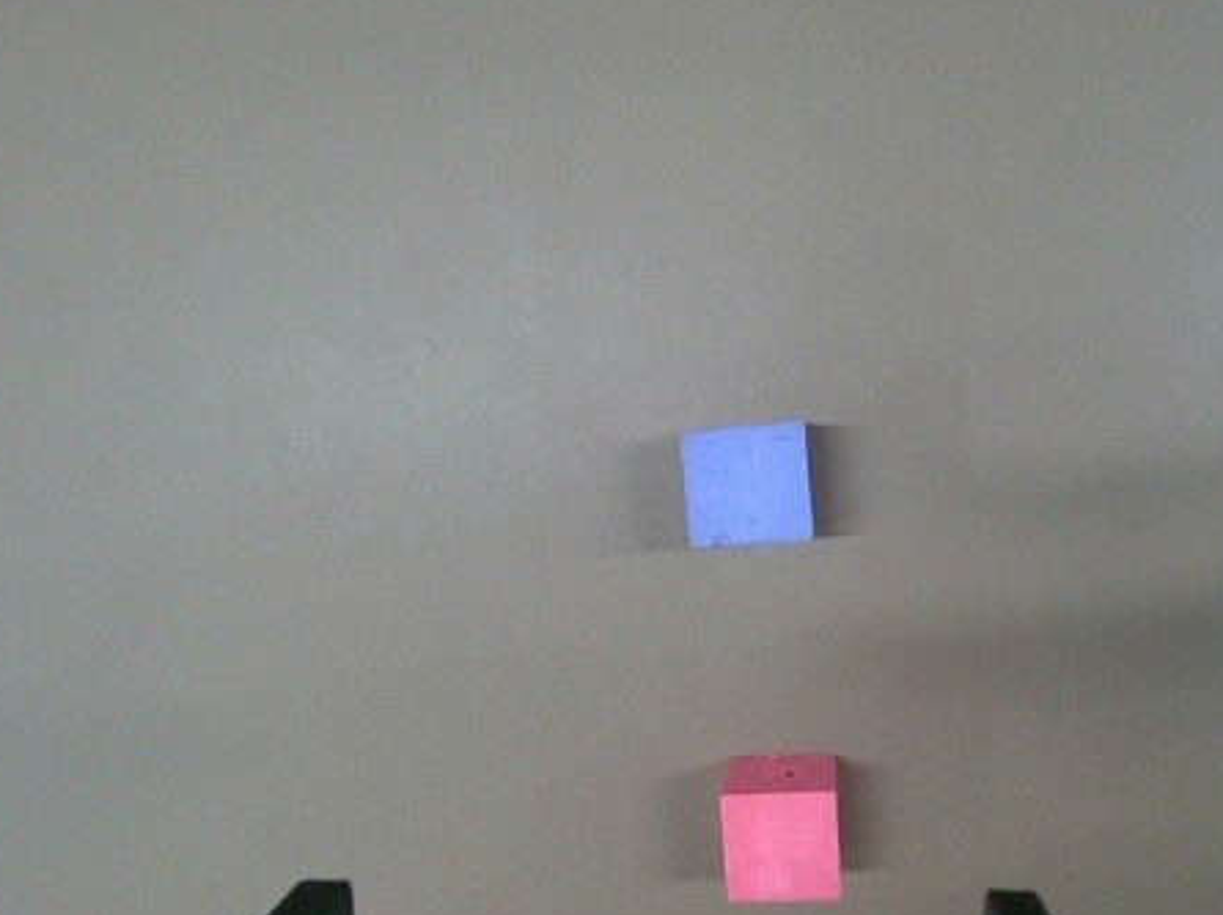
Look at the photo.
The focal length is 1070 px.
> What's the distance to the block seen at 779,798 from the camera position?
55.1 centimetres from the camera.
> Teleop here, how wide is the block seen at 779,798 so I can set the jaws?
Looks like 5.8 centimetres.
